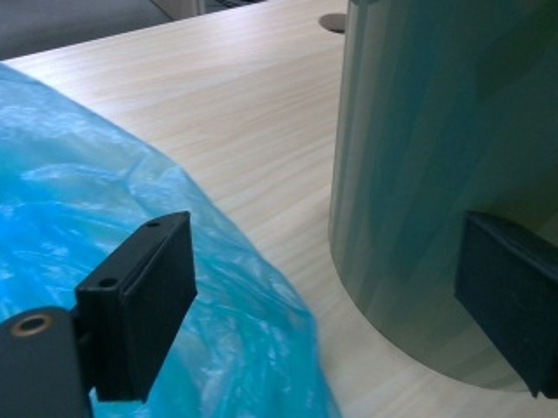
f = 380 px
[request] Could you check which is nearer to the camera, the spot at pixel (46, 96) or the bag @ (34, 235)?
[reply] the bag @ (34, 235)
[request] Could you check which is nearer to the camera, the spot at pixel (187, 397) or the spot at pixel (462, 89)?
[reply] the spot at pixel (462, 89)
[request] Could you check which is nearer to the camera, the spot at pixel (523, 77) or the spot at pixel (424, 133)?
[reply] the spot at pixel (523, 77)
